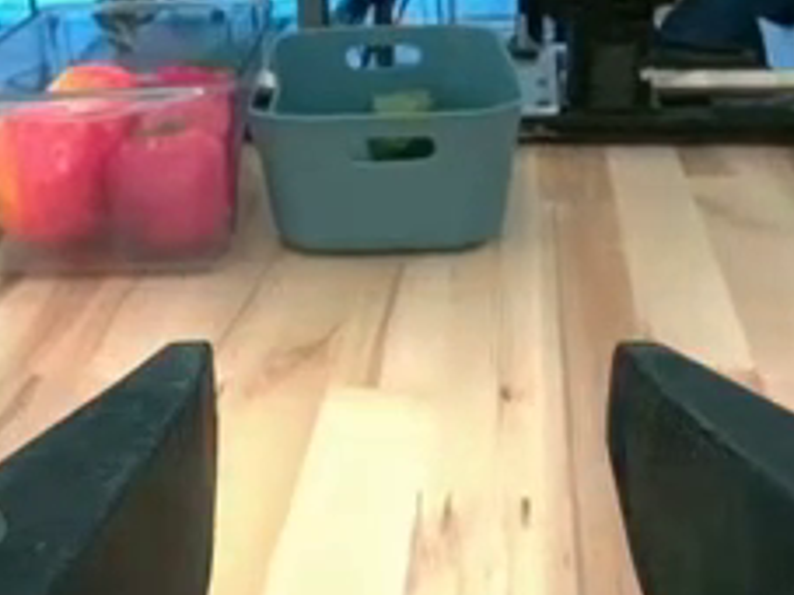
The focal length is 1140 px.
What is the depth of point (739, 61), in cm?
81.7
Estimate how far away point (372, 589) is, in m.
0.354
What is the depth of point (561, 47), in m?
0.842
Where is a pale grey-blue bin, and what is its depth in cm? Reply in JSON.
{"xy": [355, 204], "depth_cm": 57.9}
